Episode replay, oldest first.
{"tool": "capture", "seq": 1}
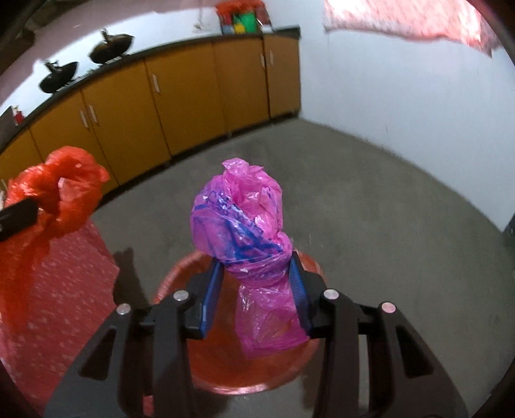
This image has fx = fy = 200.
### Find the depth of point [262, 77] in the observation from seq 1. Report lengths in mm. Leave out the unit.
1196

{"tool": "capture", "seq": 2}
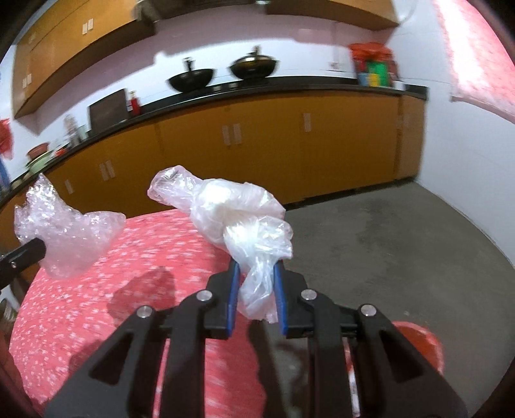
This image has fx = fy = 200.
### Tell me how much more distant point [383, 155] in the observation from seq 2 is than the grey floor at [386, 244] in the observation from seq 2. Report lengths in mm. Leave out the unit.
274

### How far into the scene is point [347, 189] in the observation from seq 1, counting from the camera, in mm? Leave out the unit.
877

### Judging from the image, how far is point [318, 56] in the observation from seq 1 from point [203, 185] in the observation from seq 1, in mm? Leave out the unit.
1304

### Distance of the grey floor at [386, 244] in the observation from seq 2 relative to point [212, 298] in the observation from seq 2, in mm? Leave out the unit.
1069

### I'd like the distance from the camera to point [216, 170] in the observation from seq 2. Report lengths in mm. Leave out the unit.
1035

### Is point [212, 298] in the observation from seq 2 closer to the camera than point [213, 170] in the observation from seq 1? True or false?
true

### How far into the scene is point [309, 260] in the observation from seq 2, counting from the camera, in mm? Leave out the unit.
896

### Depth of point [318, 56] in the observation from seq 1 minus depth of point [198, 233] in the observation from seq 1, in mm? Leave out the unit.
1011

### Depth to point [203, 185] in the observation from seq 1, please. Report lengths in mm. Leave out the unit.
1000

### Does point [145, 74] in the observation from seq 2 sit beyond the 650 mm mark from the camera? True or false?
true

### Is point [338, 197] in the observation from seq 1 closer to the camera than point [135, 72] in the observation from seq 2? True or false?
true

